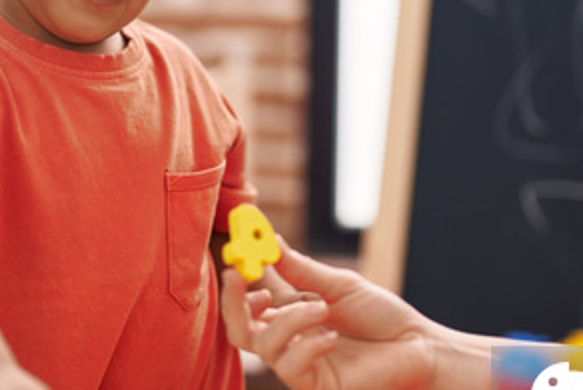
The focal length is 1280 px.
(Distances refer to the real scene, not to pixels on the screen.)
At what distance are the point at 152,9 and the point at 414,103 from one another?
2.16 feet

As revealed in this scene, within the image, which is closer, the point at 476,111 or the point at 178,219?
the point at 178,219

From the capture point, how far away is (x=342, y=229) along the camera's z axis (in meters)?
2.52

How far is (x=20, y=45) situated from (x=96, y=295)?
205 millimetres

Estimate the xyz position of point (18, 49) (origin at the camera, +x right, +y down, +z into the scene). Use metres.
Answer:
(-0.21, -0.11, 0.99)

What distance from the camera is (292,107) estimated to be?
7.94 ft

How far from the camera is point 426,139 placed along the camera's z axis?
1.91 metres

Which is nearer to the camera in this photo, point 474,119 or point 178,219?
point 178,219

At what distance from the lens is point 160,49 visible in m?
1.12

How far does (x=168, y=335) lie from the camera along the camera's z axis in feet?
3.38

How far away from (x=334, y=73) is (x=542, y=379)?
1817 mm

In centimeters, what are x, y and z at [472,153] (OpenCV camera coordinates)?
(26, -6, 190)

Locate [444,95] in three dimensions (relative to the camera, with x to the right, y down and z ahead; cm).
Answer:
(22, -15, 191)

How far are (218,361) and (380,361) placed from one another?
230 millimetres

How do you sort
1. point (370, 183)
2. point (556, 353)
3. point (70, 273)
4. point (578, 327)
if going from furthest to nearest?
point (370, 183), point (578, 327), point (70, 273), point (556, 353)

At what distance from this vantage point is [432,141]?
1.91 metres

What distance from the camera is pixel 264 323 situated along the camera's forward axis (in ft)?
2.96

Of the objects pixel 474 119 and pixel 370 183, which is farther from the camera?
pixel 370 183

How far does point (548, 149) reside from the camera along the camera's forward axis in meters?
1.87

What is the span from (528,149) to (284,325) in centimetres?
110

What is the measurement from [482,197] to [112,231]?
993 millimetres

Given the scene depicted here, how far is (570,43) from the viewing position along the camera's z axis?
6.11 feet

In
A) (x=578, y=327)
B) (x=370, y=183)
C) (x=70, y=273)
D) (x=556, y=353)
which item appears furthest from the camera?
(x=370, y=183)
